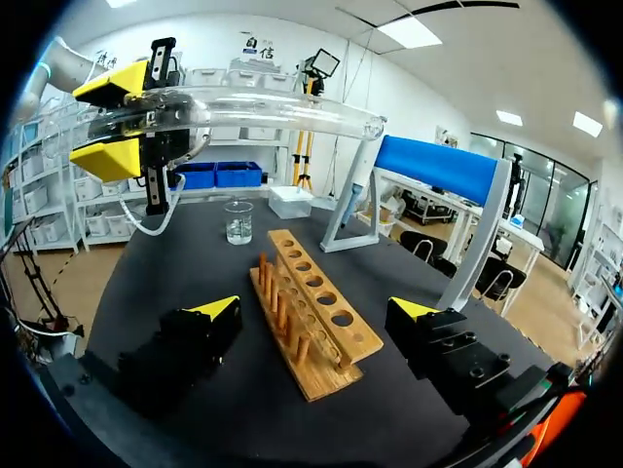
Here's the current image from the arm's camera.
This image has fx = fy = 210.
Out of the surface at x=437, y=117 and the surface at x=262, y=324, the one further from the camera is the surface at x=437, y=117.
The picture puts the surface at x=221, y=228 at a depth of 495 mm.
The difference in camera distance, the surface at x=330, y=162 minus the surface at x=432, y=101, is -412 mm.
